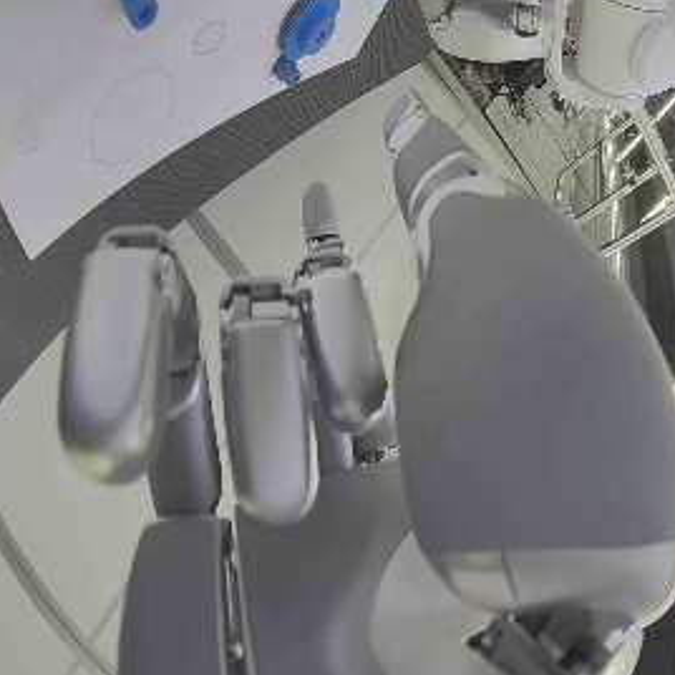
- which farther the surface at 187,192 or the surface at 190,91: the surface at 187,192
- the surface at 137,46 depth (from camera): 143 millimeters
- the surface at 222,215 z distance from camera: 1062 millimeters
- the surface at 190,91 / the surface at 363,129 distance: 1176 millimeters
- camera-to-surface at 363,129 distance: 1245 millimeters
